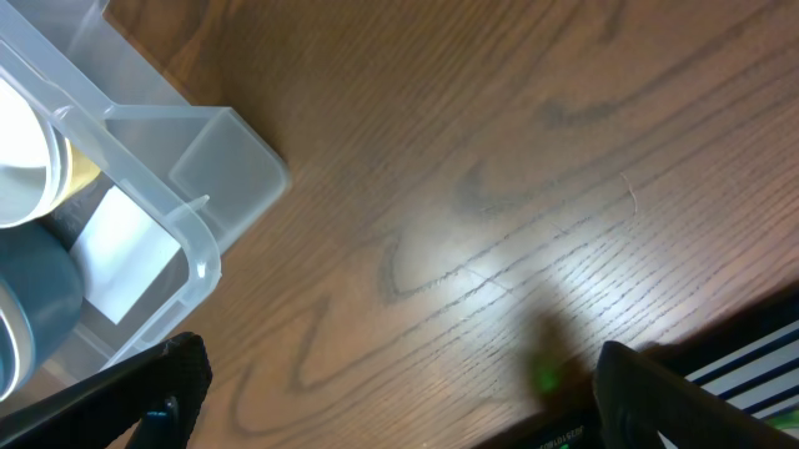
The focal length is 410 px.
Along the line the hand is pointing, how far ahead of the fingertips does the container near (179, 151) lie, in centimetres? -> 21.8 cm along the approach axis.
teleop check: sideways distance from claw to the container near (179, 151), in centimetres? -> I'd say 16.0 cm left.
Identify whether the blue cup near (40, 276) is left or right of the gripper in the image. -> Should be left.
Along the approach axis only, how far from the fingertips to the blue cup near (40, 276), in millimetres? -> Estimated 180 mm.
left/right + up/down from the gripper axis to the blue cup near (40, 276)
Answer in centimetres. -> Move 26.5 cm left and 8.8 cm down.
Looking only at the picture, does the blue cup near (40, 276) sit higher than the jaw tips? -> Yes.
